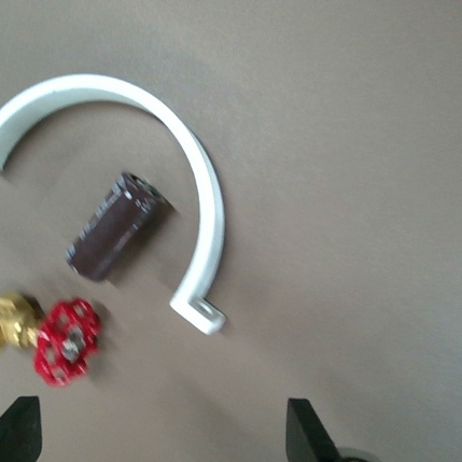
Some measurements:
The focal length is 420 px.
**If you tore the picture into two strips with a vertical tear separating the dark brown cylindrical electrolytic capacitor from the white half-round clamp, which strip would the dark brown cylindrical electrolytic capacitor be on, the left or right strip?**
right

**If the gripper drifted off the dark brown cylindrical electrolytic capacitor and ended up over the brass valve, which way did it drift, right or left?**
left

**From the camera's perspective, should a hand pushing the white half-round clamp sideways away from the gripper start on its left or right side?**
right

